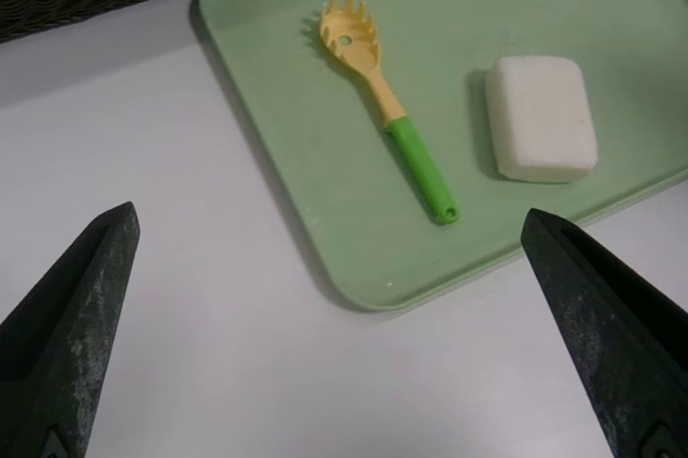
Prompt: Would you need to add to the tray at [601, 4]'s x-coordinate to reach the centre's x?
Response: no

Prompt: The arm nudges the green handle directly toward the white soap bar. In which image direction does the green handle move, right or left?
Response: right

Prompt: Which direction of camera yaw, left or right, would bring the tray at [601, 4] closer to the middle of the image?
Response: right

Prompt: What sign is the white soap bar's horizontal offset from centre if rightward counts as positive, negative or positive?
Response: positive

